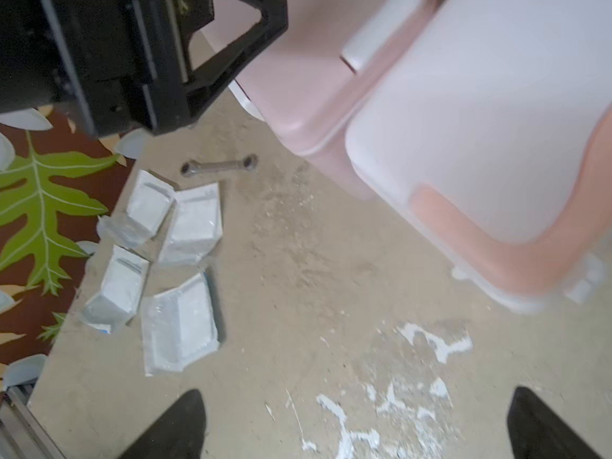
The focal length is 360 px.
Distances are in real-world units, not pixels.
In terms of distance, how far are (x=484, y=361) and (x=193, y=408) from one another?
0.892ft

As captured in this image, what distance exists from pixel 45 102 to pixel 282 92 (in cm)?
15.5

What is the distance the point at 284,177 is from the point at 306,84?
0.681 ft

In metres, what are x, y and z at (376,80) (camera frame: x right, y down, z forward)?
(0.051, -0.099, 0.245)

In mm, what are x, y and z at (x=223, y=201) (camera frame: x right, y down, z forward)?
(-109, -37, 509)

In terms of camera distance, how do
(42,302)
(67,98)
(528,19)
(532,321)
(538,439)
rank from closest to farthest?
1. (538,439)
2. (67,98)
3. (528,19)
4. (532,321)
5. (42,302)

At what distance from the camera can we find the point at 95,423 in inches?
20.97

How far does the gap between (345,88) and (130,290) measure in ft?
1.468

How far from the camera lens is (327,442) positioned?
1.153 ft

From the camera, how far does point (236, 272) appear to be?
46.5cm

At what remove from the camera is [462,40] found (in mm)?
200

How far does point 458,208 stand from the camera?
0.592 feet

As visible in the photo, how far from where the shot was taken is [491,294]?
181mm

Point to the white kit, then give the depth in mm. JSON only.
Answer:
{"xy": [565, 80], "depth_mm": 164}

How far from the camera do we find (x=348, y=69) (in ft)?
0.809

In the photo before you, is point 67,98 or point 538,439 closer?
point 538,439

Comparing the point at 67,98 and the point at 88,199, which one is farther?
the point at 88,199

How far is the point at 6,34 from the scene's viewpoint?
13.2 centimetres
